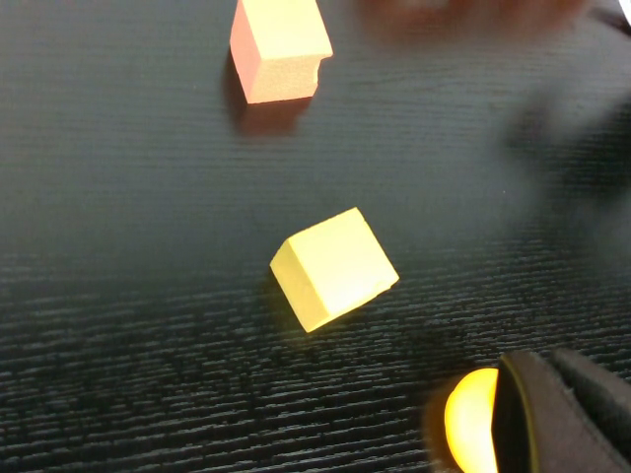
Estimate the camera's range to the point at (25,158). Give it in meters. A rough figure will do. 0.26 m
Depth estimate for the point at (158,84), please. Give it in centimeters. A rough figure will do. 30 cm
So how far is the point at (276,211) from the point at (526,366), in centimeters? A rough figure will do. 20 cm
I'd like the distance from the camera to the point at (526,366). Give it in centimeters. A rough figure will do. 10 cm
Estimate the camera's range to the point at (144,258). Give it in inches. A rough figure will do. 10 in
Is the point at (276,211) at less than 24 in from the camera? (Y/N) Y
